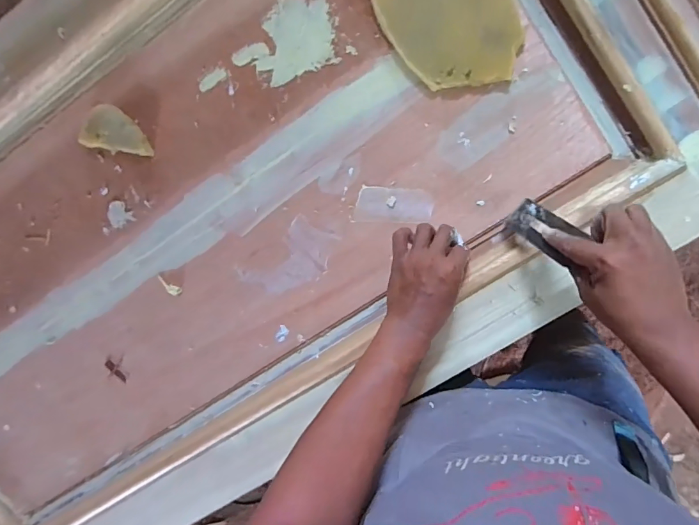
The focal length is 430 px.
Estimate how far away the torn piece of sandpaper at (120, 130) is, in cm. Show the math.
Edge pixels: (78, 134), (154, 153)
Real size ≈ 11.0 cm
Size in the image = √((154 - 78)² + (153 - 134)²) = 78 px
Distance from the camera = focal length × real size / size in the image = 430 × 11.0 / 78 = 60.6 cm
